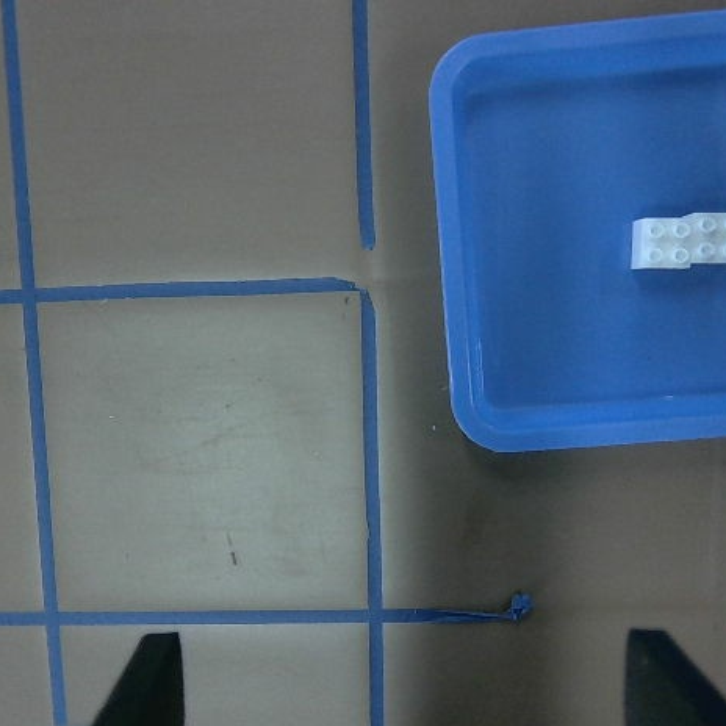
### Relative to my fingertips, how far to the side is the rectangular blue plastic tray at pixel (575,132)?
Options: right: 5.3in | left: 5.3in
right: 5.3in

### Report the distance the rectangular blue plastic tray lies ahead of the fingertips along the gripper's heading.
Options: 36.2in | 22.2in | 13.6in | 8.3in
13.6in

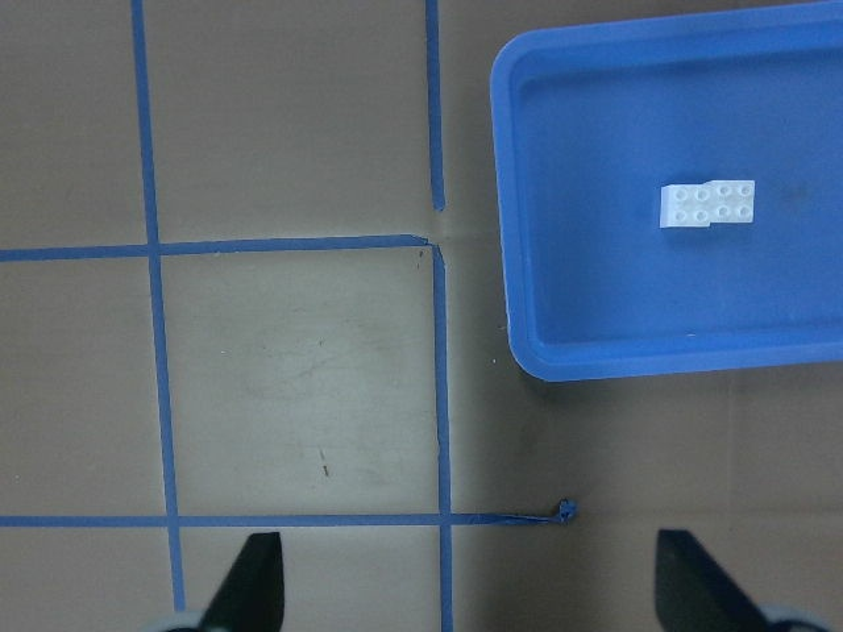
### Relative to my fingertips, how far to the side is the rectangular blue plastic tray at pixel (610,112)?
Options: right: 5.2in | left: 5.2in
right: 5.2in

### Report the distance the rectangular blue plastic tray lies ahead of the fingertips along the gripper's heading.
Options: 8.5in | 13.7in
13.7in

